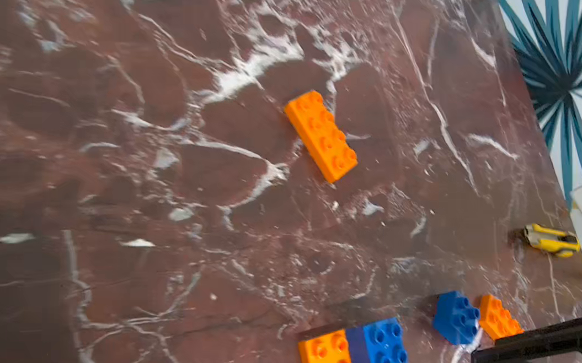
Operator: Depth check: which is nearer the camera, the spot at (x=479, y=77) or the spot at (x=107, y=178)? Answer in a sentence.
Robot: Comparing the spot at (x=479, y=77) and the spot at (x=107, y=178), the smaller distance from the camera belongs to the spot at (x=107, y=178).
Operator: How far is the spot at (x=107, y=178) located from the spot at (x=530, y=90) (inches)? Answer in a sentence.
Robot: Between the spot at (x=107, y=178) and the spot at (x=530, y=90), the distance is 27.8 in.
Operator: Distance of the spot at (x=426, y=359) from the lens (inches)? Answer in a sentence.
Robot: The camera is separated from the spot at (x=426, y=359) by 11.1 in.
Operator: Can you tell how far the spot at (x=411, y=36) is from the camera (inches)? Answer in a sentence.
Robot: The range from the camera to the spot at (x=411, y=36) is 17.5 in.
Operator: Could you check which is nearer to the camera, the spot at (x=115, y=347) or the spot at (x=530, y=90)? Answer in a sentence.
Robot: Of the spot at (x=115, y=347) and the spot at (x=530, y=90), nearest the camera position is the spot at (x=115, y=347).
